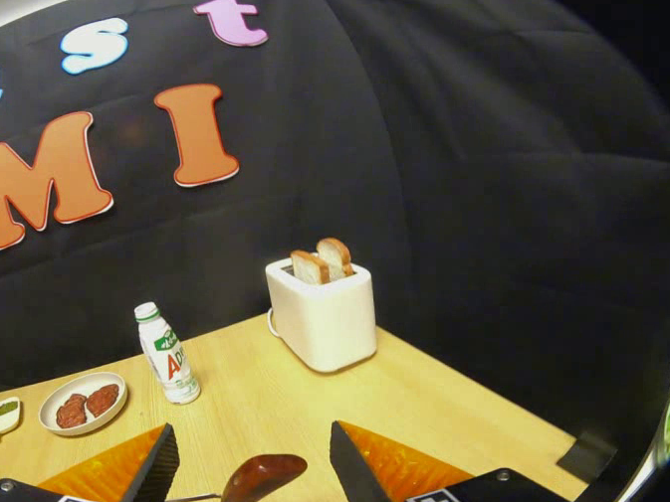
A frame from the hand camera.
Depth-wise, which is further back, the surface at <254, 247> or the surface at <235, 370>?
the surface at <254, 247>

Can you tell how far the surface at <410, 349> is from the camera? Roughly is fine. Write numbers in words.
forty-nine centimetres

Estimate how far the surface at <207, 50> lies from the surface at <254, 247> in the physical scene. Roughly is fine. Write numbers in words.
sixty-five centimetres

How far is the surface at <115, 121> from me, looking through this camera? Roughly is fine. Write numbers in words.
fifty-seven centimetres

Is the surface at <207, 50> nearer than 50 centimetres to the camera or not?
no

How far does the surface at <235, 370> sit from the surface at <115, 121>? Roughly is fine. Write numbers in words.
seventy centimetres

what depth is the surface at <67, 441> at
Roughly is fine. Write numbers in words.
twenty-eight centimetres

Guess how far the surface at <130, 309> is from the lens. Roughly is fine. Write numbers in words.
sixty-five centimetres

